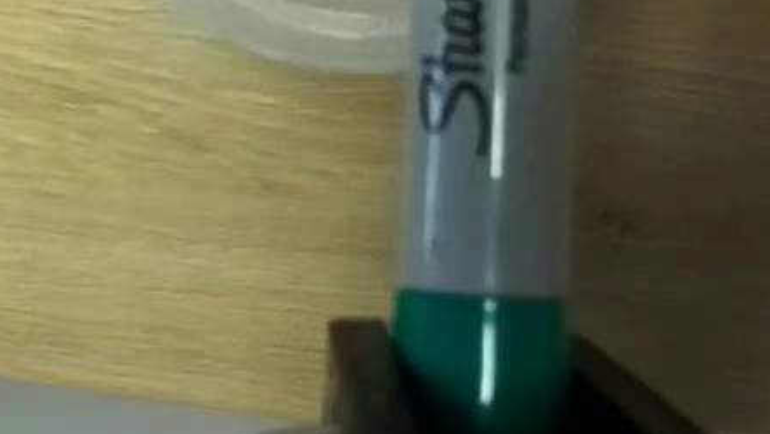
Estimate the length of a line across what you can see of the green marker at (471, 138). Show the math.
Actual span ≈ 1.9 cm
Endpoints: (406, 137), (568, 141)
Span in pixels = sqrt((568 - 406)^2 + (141 - 137)^2) = 162 px
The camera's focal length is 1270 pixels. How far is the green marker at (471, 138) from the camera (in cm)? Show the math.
Distance from the camera = focal length * actual span / span in pixels = 1270 * 1.9 / 162 = 14.9 cm
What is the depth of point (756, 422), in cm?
38.1
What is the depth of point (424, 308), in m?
0.151
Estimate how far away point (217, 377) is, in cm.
42.0
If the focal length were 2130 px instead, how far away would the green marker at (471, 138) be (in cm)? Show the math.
Distance from the camera = focal length * actual span / span in pixels = 2130 * 1.9 / 162 = 25.0 cm
